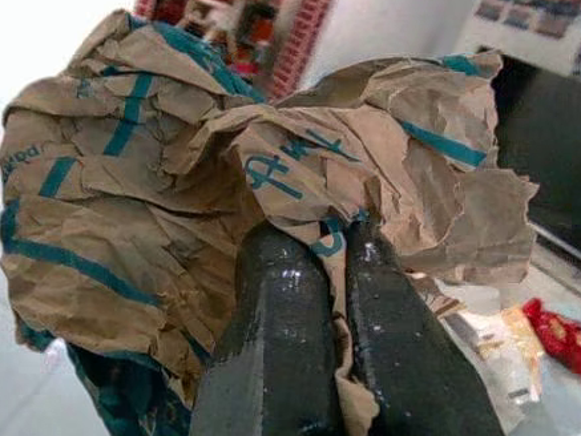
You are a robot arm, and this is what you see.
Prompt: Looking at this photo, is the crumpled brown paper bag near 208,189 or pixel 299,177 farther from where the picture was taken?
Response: the crumpled brown paper bag near 208,189

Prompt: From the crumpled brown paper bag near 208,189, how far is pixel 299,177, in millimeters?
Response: roughly 30 millimetres

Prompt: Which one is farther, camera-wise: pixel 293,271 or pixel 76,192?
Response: pixel 76,192

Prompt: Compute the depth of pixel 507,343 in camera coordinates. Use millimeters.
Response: roughly 465 millimetres

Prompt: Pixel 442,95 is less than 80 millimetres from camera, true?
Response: nope

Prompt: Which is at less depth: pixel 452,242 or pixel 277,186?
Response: pixel 277,186

